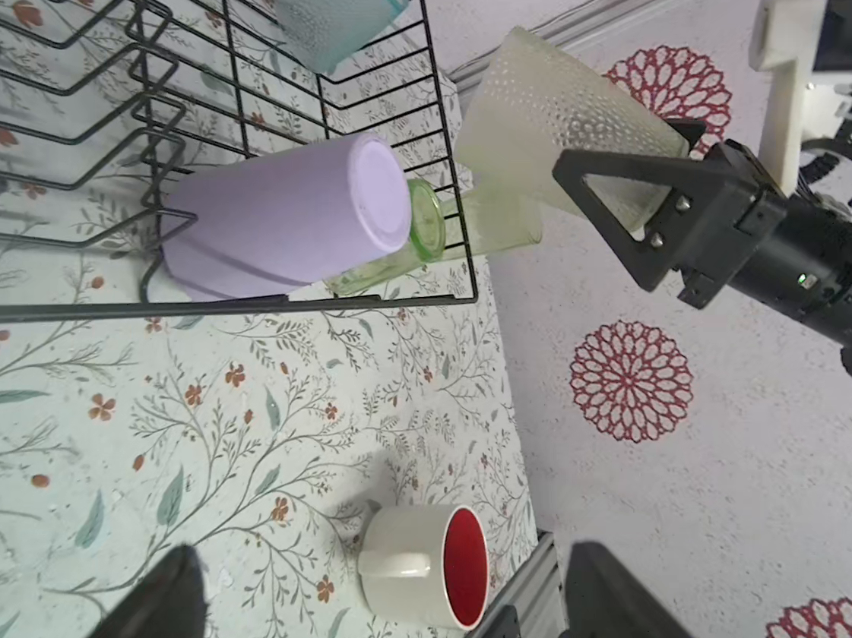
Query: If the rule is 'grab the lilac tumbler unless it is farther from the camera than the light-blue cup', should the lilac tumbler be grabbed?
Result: Yes
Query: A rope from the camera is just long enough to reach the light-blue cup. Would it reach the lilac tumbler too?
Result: Yes
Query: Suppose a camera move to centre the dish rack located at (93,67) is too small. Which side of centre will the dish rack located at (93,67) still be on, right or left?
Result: Left
